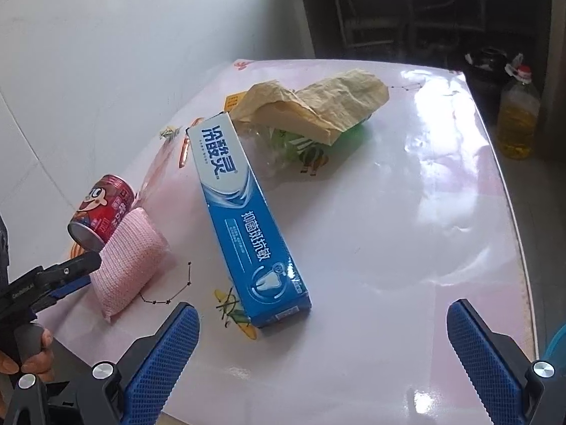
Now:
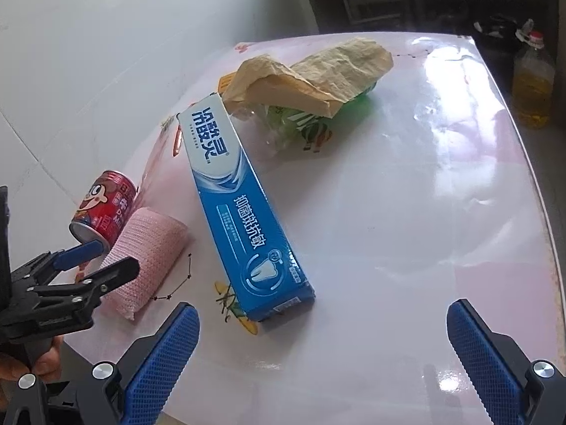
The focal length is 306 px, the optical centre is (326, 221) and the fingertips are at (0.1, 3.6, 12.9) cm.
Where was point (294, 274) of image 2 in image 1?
[296, 285]
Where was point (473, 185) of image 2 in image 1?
[455, 213]
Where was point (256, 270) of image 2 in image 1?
[261, 280]
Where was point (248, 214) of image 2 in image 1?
[255, 229]
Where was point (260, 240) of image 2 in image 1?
[266, 253]
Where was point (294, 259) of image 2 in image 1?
[296, 272]
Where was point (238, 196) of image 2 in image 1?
[245, 212]
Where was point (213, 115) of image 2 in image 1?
[223, 133]
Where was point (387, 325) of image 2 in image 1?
[375, 335]
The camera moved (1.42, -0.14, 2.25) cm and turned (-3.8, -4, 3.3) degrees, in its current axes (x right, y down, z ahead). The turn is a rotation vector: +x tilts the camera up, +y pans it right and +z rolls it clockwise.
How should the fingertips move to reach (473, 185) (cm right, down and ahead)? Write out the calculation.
Same point in image 1: (455, 213)
Lens distortion: too large to triangulate
Depth ≈ 21.8 cm
Right of the camera ≈ 11.5 cm
Down from the camera ≈ -2.8 cm
From the fingertips = (right, down, depth) - fingertips = (11.5, -2.8, 21.8) - (0.1, 3.6, 12.9) = (11.4, -6.4, 8.9) cm
Would closing now pinch that exact spot? no
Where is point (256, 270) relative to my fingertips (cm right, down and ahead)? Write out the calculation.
Same point in image 1: (261, 280)
Lens distortion: small
Corrected for the turn = (261, 280) rotated by (3.8, 4, -3.3) degrees = (286, 262)
Shift in x = 286 - 256 = 30 px
Pixels from centre = 286 - 326 = -40 px
Depth = (focal length * move right - pixels from centre * move ahead) / shift = (306 * 1.42 - (-40) * 2.25) / 30 = (434.52 - (-90)) / 30 = 524.52 / 30 = 17.5 cm
Right of the camera = (x - centre x) * depth / focal length = (256 - 326) * 17.5 / 306 = -4.0 cm
Down from the camera = (y - centre y) * depth / focal length = (270 - 221) * 17.5 / 306 = 2.8 cm
From the fingertips = (right, down, depth) - fingertips = (-4.0, 2.8, 17.5) - (0.1, 3.6, 12.9) = (-4.1, -0.8, 4.6) cm
Would closing now pinch that exact spot? no
